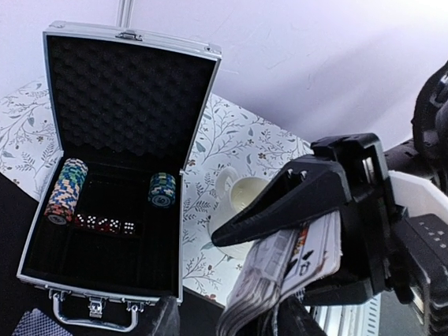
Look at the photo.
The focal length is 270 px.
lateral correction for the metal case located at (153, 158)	left
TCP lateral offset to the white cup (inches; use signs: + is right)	+0.4
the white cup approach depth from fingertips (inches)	10.2
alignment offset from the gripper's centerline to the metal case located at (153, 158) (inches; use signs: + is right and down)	[-4.6, +2.8]
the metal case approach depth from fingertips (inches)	12.4
